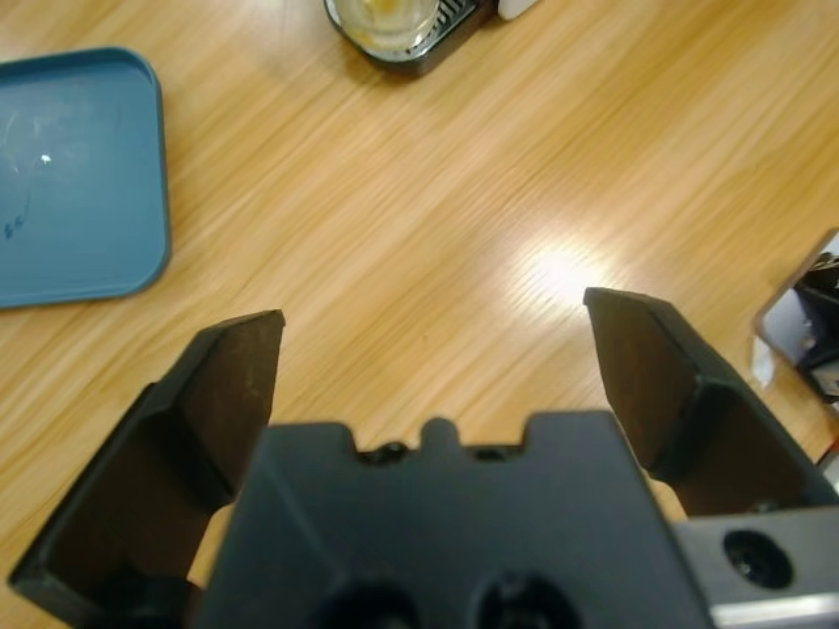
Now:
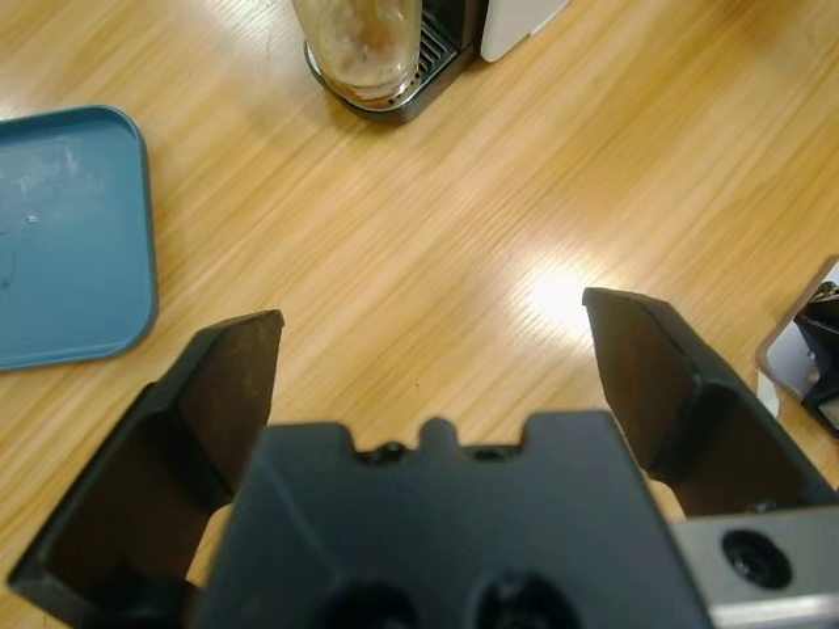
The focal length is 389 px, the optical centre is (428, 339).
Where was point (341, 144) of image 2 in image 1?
[356, 95]
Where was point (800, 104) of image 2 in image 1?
[810, 78]
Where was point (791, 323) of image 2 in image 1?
[789, 290]
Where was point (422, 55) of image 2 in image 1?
[440, 8]
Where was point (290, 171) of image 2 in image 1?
[304, 119]
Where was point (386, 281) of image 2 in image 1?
[396, 234]
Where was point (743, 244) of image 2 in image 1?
[748, 213]
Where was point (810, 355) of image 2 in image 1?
[807, 323]
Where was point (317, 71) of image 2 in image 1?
[336, 19]
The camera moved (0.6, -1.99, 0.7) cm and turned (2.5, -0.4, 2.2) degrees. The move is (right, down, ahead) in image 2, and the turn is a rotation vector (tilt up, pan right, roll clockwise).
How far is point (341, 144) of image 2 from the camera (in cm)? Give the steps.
Same point in image 1: (356, 95)
Lens distortion: small
With the camera's turn undone = (356, 95) rotated by (-2.5, 0.4, -2.2) degrees = (352, 121)
Shift in y = 121 - 144 = -23 px
Pixels from centre = 121 - 339 = -218 px
Depth = (focal length · move down - pixels from centre · move ahead) / shift = (389 · (-1.99) - (-218) · 0.7) / (-23) = (-774.11 - (-152.6)) / (-23) = -621.51 / (-23) = 27.0 cm
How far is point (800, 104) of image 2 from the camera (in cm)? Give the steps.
Same point in image 1: (810, 78)
Lens distortion: too large to triangulate
Depth ≈ 27.8 cm
